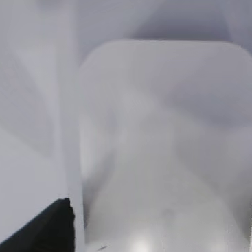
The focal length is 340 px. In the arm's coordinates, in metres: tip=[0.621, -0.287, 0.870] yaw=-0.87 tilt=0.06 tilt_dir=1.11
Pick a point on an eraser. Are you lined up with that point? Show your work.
Eraser: pixel (168, 166)
Spot straight below the gripper: (165, 205)
Offset right in the picture ≈ 0.001 m
Offset up in the picture ≈ 0.015 m
Picture right, in the arm's axes = (cos(yaw), sin(yaw)) = (cos(-0.87), sin(-0.87)) = (0.645, -0.764)
Picture up, in the arm's axes = (-sin(yaw), cos(yaw)) = (0.764, 0.645)
Move = offset right × picture right + offset up × picture up = 0.001 × (0.645, -0.764) + 0.015 × (0.764, 0.645) = (0.012, 0.009) m
Goal = tip + move = (0.621, -0.287) + (0.012, 0.009) = (0.633, -0.278) m
Length of the move = √(0.012² + 0.009²) = 0.015 m
Lined up (within 0.02 m)? 0.015 < 0.02, so yes
